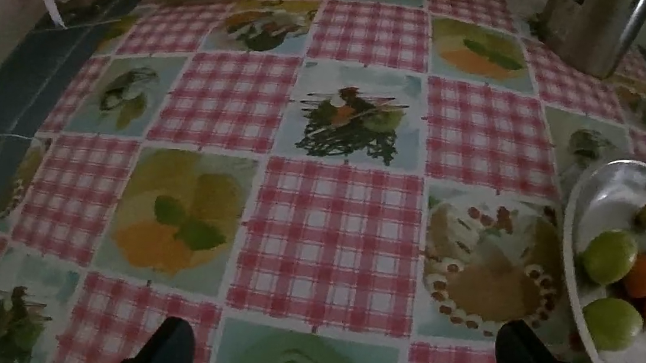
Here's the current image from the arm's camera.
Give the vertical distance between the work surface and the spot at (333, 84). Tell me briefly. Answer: Measured up from the work surface, the spot at (333, 84) is at 0 centimetres.
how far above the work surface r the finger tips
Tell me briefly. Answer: The fingertips are 10 centimetres off the work surface.
